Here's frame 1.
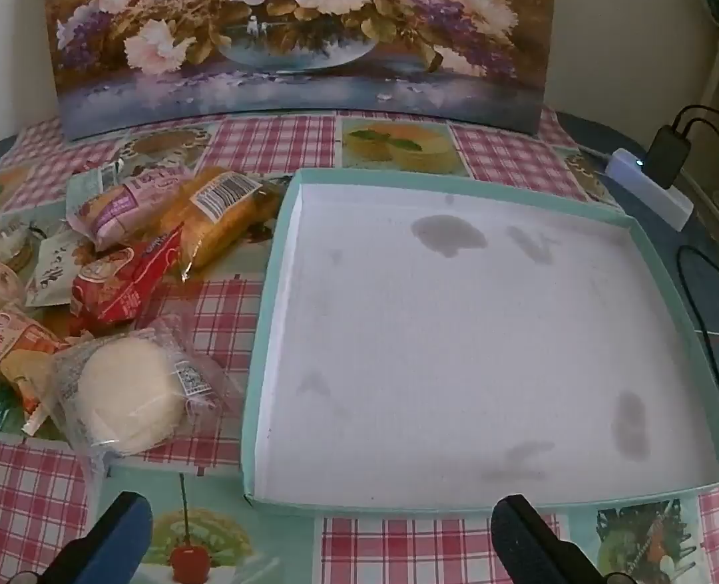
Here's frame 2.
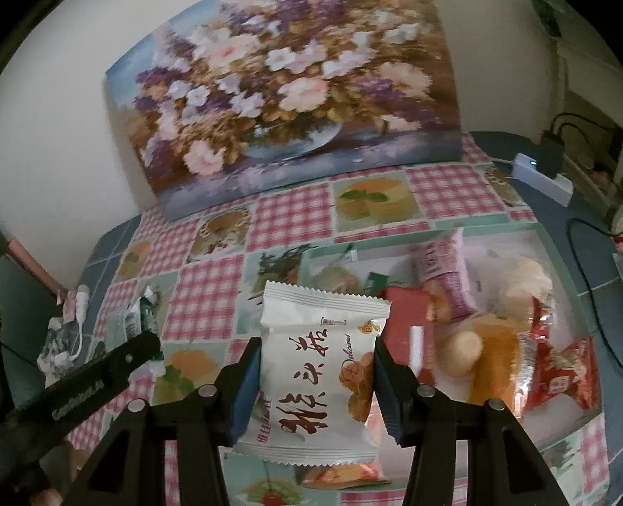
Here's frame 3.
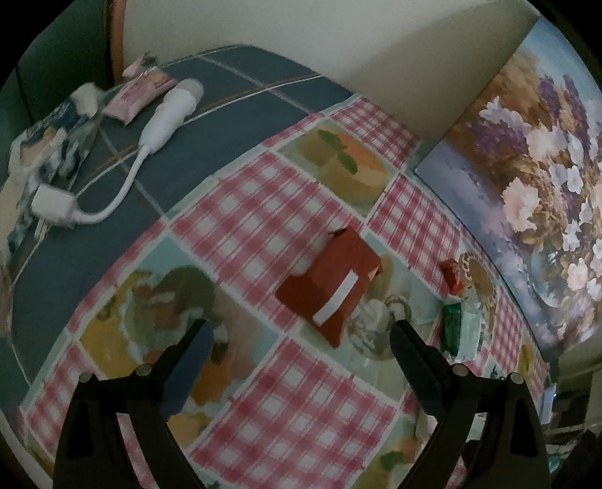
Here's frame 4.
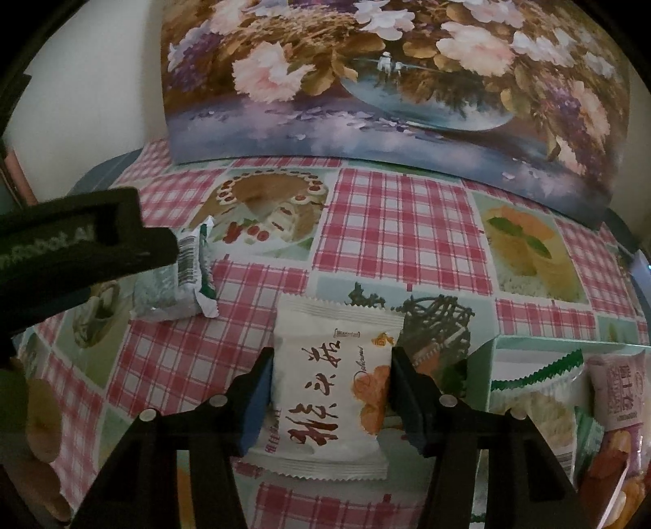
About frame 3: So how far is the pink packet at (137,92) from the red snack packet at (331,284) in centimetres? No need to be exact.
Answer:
Best guess: 30 centimeters.
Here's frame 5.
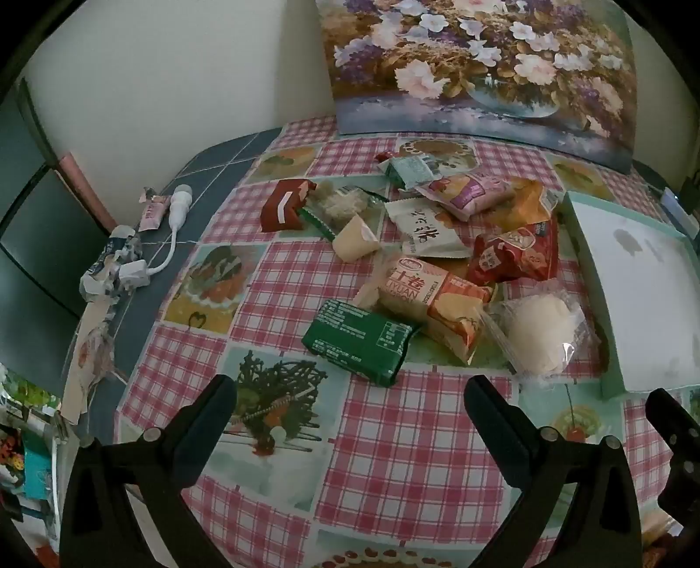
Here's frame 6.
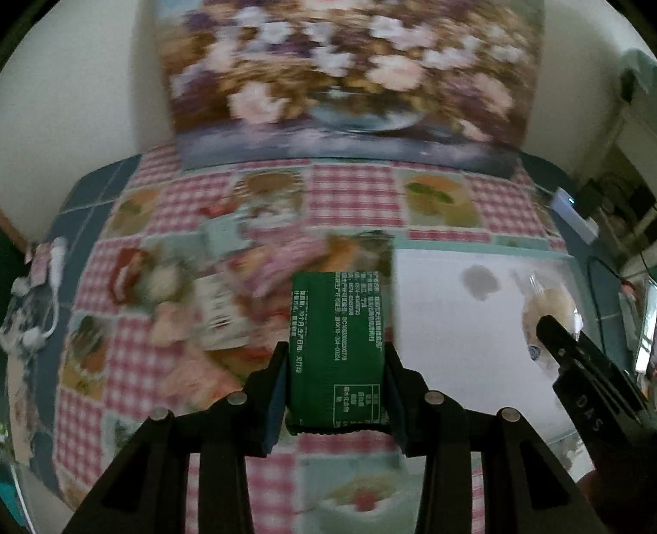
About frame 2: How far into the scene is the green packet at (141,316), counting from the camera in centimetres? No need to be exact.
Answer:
The green packet at (141,316) sits about 15 centimeters away.
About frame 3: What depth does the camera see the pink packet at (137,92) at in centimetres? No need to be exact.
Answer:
Estimated at 16 centimeters.
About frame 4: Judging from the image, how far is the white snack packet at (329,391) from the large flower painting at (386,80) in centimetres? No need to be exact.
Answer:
Around 24 centimeters, point to point.
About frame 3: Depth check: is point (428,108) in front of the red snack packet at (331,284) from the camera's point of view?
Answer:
No
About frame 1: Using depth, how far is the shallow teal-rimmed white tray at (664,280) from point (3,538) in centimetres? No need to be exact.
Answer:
I get 48 centimeters.
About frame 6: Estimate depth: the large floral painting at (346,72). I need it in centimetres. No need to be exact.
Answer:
The large floral painting at (346,72) sits about 29 centimeters away.
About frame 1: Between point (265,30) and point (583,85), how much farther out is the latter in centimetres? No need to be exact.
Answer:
Something like 12 centimeters.
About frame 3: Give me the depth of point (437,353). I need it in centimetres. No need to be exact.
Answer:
It's 7 centimeters away.
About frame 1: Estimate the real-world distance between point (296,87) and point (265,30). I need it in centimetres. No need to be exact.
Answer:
roughly 8 centimeters
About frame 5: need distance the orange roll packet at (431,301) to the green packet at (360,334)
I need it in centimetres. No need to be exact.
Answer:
About 5 centimeters apart.
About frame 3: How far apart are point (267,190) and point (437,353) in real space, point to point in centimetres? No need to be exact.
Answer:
Roughly 18 centimeters.
